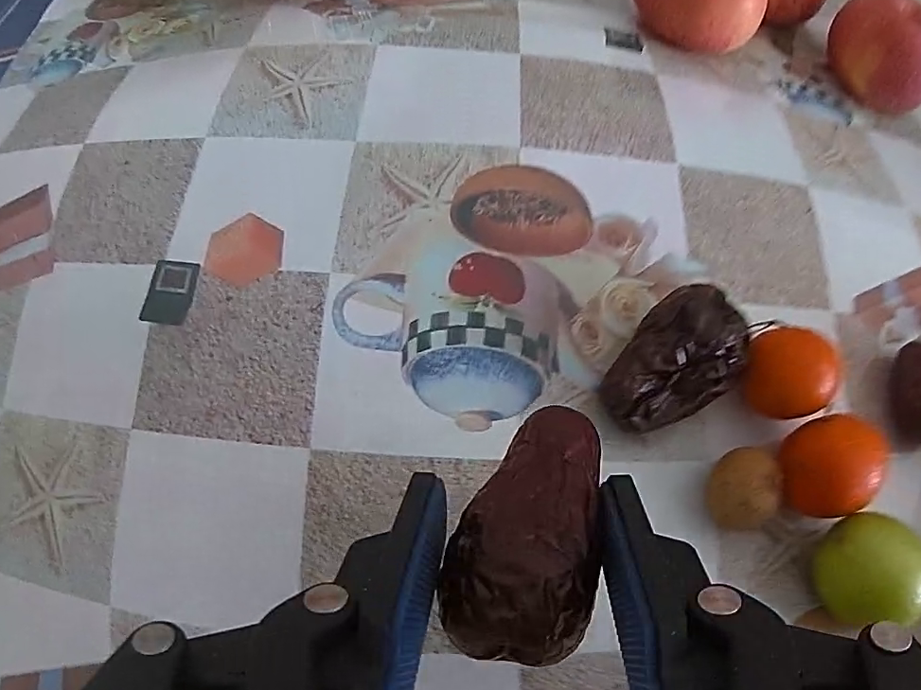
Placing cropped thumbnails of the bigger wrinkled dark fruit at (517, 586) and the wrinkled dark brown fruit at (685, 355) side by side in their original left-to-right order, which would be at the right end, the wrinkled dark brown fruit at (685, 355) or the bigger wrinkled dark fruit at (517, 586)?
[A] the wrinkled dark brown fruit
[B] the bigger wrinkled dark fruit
[A] the wrinkled dark brown fruit
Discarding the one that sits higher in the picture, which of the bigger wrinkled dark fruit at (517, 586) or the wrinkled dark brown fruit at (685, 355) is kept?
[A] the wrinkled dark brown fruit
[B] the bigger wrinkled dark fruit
[B] the bigger wrinkled dark fruit
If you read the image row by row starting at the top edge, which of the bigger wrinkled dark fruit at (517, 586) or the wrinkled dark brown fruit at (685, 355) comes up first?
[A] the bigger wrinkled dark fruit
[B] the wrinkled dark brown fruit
[B] the wrinkled dark brown fruit
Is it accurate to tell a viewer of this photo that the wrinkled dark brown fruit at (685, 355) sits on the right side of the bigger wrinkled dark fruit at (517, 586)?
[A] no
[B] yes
[B] yes
